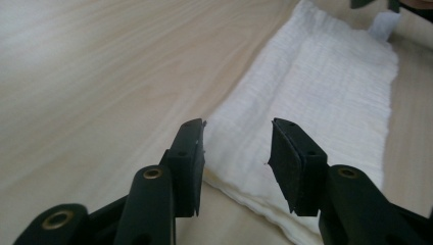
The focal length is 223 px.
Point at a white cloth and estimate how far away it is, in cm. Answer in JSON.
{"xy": [327, 96], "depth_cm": 22.4}
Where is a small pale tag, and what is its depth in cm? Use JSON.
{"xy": [383, 23], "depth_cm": 34.1}
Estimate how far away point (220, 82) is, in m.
0.202
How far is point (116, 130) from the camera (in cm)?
15.6
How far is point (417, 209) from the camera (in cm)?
17.9
